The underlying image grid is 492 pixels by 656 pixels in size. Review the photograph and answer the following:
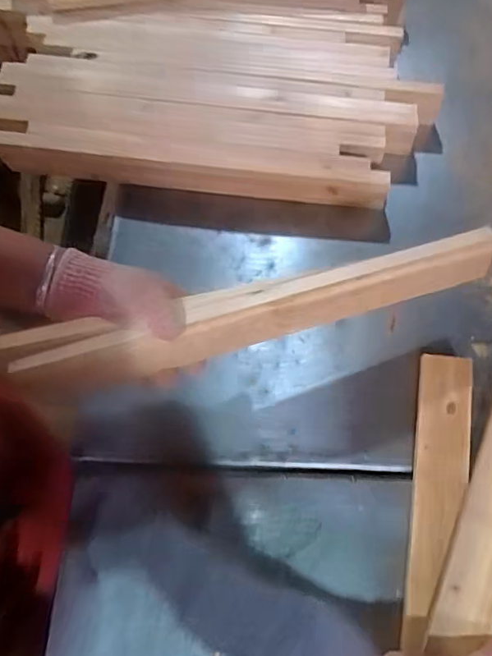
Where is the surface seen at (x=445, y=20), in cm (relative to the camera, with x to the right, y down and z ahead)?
(33.8, -50.9, 81.2)

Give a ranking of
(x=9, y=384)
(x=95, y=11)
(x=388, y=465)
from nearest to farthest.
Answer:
(x=9, y=384)
(x=388, y=465)
(x=95, y=11)

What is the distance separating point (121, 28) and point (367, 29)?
0.35 meters

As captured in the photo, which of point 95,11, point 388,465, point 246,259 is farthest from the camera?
point 95,11

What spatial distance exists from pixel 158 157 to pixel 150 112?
76mm

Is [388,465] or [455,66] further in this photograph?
[455,66]

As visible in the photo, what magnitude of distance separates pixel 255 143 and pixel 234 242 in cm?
13.3

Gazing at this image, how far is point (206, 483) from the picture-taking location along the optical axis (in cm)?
56.7

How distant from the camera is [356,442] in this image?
0.57m

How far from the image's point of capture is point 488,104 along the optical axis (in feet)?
2.44

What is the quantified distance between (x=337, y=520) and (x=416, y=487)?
0.10 meters

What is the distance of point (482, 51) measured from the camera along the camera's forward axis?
0.77 metres

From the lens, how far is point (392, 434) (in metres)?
0.56

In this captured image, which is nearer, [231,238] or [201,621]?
[201,621]

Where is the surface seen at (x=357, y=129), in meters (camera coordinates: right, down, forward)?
(0.155, -0.265, 0.665)

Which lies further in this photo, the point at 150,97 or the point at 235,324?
the point at 150,97

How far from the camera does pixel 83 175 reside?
725 mm

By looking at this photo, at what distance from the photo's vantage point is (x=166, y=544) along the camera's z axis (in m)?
0.56

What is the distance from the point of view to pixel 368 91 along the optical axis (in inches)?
27.10

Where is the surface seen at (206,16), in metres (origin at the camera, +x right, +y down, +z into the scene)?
(-0.050, -0.449, 0.755)

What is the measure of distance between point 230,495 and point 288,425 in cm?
10.5

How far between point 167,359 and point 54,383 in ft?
0.36

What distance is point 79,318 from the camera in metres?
0.48
